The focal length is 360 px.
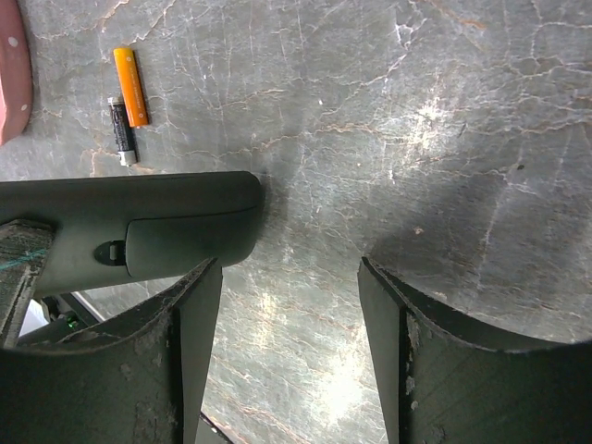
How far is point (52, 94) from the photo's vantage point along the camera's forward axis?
28.5 cm

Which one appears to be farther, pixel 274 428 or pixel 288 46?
pixel 274 428

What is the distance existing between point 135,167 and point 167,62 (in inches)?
3.11

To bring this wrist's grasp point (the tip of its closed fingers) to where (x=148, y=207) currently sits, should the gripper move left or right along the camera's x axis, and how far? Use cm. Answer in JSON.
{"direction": "left", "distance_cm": 5.5}

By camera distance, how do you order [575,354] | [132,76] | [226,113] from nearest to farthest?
[575,354]
[226,113]
[132,76]

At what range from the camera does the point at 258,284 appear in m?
0.198

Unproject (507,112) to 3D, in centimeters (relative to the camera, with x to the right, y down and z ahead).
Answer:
(6.4, -3.3, 10.7)

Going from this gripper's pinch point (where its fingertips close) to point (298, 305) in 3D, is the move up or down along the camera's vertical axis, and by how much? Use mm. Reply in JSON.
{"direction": "down", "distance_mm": 24}

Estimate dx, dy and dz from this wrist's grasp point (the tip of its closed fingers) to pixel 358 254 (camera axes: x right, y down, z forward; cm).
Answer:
(2.9, -0.5, 0.4)

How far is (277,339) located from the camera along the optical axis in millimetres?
202

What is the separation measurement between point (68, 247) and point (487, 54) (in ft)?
0.498

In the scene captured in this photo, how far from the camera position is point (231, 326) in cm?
22.5

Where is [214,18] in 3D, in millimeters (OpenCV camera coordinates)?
(-37, -93, 164)

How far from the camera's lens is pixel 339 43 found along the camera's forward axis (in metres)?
0.132

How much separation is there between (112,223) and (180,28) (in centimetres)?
10.7

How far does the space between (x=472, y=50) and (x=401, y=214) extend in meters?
0.058

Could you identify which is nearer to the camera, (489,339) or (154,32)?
(489,339)

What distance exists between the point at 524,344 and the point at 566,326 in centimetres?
6.7

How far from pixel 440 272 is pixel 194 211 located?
10.0 cm

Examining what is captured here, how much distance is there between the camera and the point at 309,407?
0.202 metres

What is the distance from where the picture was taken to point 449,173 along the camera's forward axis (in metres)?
0.122

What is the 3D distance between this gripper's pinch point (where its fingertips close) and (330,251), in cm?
2.3

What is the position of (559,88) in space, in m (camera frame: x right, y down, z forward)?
(0.073, -0.037, 0.098)

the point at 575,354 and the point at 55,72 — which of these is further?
the point at 55,72

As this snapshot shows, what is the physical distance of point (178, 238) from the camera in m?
0.148

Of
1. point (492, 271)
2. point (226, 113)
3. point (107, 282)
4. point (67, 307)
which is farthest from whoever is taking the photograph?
point (67, 307)

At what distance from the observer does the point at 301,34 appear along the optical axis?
0.460 ft
